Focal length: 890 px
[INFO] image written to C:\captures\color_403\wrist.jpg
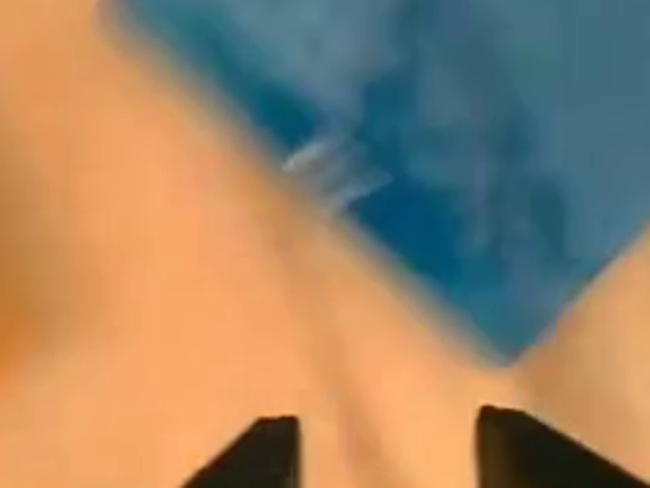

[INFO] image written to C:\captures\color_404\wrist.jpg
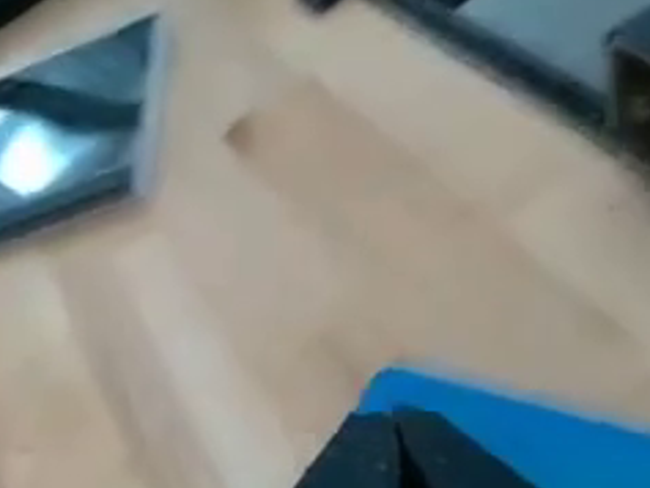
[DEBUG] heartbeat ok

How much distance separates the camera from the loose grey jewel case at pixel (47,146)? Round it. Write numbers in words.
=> forty-two centimetres
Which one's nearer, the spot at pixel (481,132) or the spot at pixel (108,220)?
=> the spot at pixel (481,132)
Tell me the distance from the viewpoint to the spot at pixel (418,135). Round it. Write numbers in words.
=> thirty-four centimetres
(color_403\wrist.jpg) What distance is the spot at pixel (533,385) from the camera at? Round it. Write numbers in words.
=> twenty-three centimetres
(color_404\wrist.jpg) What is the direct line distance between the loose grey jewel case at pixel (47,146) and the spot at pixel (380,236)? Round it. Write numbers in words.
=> twenty centimetres
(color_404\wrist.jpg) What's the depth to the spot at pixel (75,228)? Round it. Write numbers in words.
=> thirty-eight centimetres
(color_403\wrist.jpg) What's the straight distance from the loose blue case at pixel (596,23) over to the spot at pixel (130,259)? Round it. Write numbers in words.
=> thirteen centimetres
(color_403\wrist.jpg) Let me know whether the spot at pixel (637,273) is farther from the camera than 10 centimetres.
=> yes
